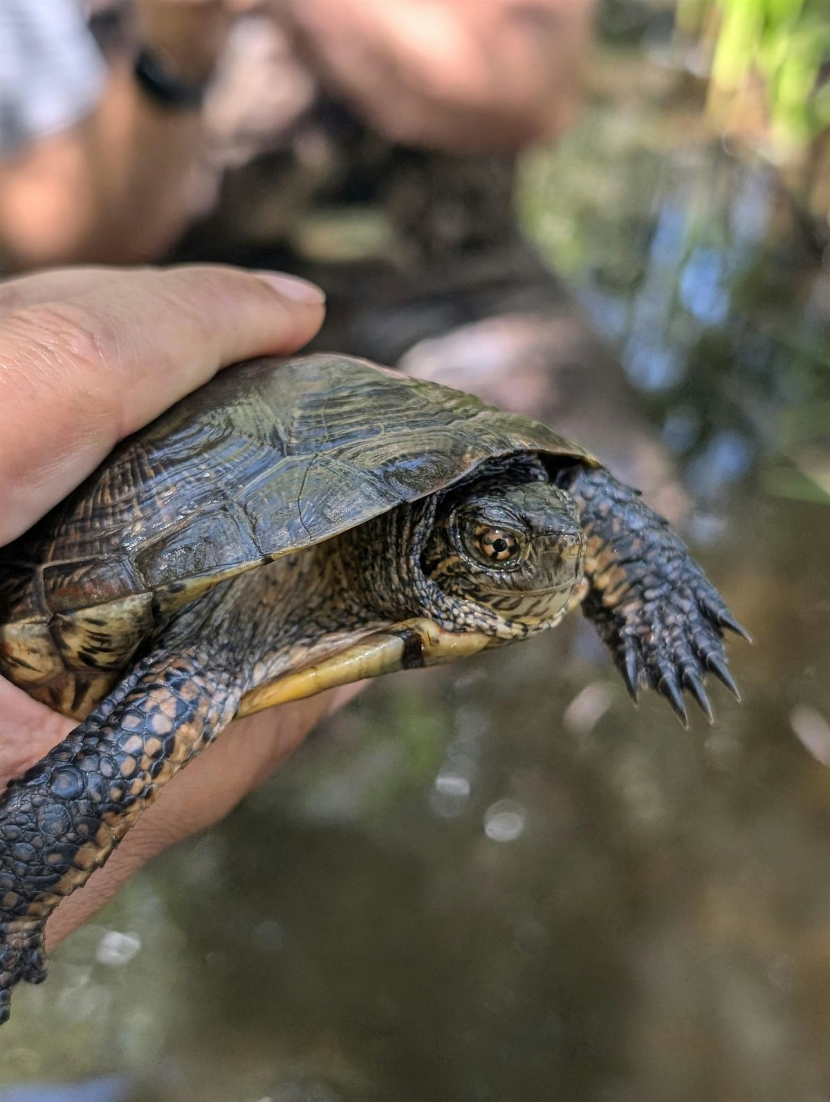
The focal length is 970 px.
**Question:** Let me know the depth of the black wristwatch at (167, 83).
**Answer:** I'd estimate 46 cm.

